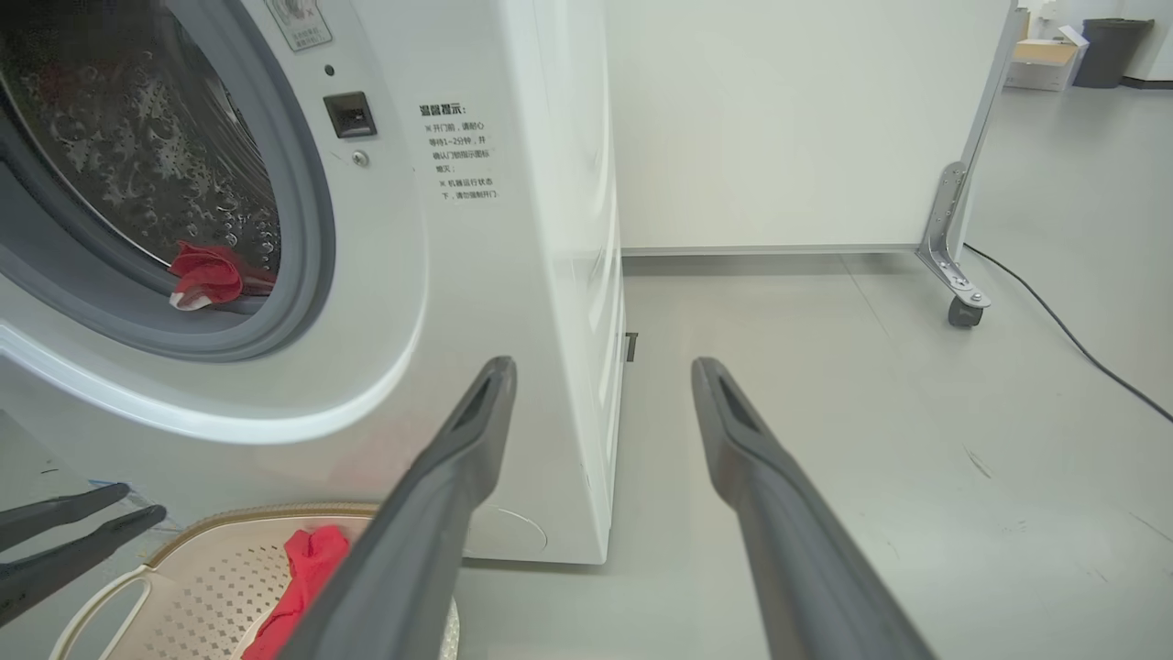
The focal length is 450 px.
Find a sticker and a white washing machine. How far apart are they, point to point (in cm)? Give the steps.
Sticker: at (462, 180), depth ~ 22.5 cm
White washing machine: at (360, 138), depth ~ 23.4 cm
Offset across the image ~ 6.2 cm
Depth offset = 23.4 - 22.5 = 0.9 cm
Distance = sqrt(offset across the image**2 + depth offset**2) = sqrt(6.2**2 + 0.9**2) = 6.3 cm
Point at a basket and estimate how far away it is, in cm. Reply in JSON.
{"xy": [213, 578], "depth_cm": 42.1}
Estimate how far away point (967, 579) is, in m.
0.45
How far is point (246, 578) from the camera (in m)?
0.44
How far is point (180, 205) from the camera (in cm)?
51.7
